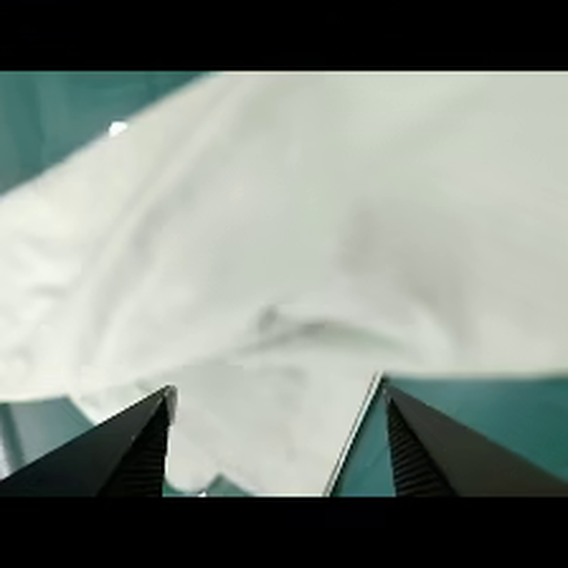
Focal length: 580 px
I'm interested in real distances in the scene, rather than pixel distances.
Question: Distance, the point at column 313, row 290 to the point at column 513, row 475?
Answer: 8.0 inches or so.

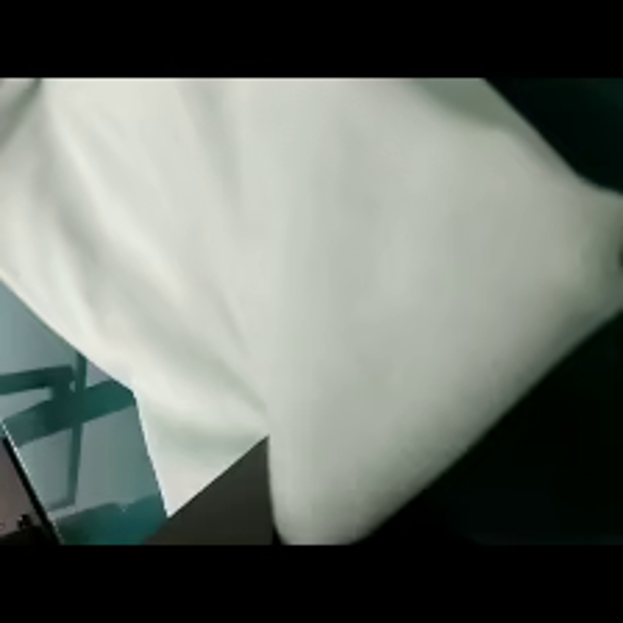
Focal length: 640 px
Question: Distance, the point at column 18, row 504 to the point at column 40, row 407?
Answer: 5.5 inches or so.

